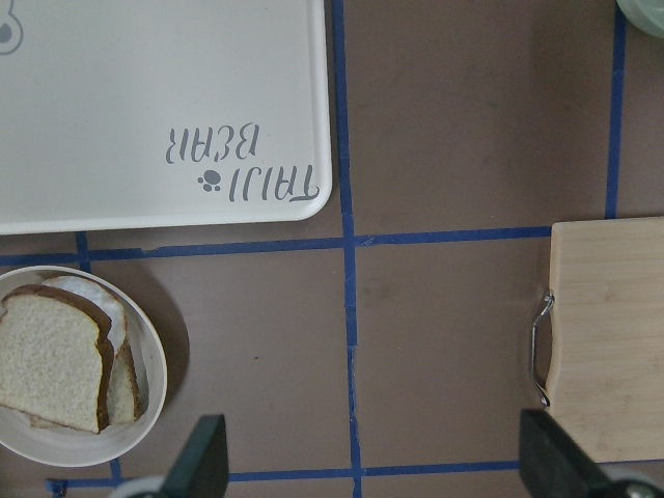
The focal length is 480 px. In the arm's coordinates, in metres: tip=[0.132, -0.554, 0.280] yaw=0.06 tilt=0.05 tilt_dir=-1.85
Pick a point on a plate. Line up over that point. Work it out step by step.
Plate: at (60, 446)
Spot straight below the gripper: (353, 270)
Gap right in the image ~ -0.287 m
Gap up in the image ~ -0.173 m
Image right, in the arm's axes = (cos(yaw), sin(yaw)) = (cos(0.06), sin(0.06)) = (0.998, 0.060)
Image up, in the arm's axes = (-sin(yaw), cos(yaw)) = (-0.060, 0.998)
Move = gap right * image right + gap up * image up = -0.287 * (0.998, 0.060) + (-0.173) * (-0.060, 0.998) = (-0.276, -0.190) m
Target = tip + move = (0.132, -0.554) + (-0.276, -0.190) = (-0.144, -0.744) m
Length of the move = sqrt((-0.276)**2 + (-0.190)**2) = 0.335 m
Lined up before moving (within 0.02 m)? 0.335 >= 0.02, so no
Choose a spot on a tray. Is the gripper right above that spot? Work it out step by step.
Tray: at (153, 113)
Spot straight below the gripper: (353, 270)
Gap right in the image ~ -0.171 m
Gap up in the image ~ 0.140 m
Image right, in the arm's axes = (cos(yaw), sin(yaw)) = (cos(0.06), sin(0.06)) = (0.998, 0.060)
Image up, in the arm's axes = (-sin(yaw), cos(yaw)) = (-0.060, 0.998)
Move = gap right * image right + gap up * image up = -0.171 * (0.998, 0.060) + 0.140 * (-0.060, 0.998) = (-0.179, 0.129) m
Target = tip + move = (0.132, -0.554) + (-0.179, 0.129) = (-0.047, -0.425) m
Length of the move = sqrt((-0.179)**2 + 0.129**2) = 0.221 m
Lined up (within 0.02 m)? 0.221 >= 0.02, so no
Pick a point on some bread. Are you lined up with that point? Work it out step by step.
Bread: at (56, 348)
Spot straight below the gripper: (353, 270)
Gap right in the image ~ -0.256 m
Gap up in the image ~ -0.058 m
Image right, in the arm's axes = (cos(yaw), sin(yaw)) = (cos(0.06), sin(0.06)) = (0.998, 0.060)
Image up, in the arm's axes = (-sin(yaw), cos(yaw)) = (-0.060, 0.998)
Move = gap right * image right + gap up * image up = -0.256 * (0.998, 0.060) + (-0.058) * (-0.060, 0.998) = (-0.252, -0.073) m
Target = tip + move = (0.132, -0.554) + (-0.252, -0.073) = (-0.120, -0.627) m
Length of the move = sqrt((-0.252)**2 + (-0.073)**2) = 0.262 m
Lined up (within 0.02 m)? 0.262 >= 0.02, so no
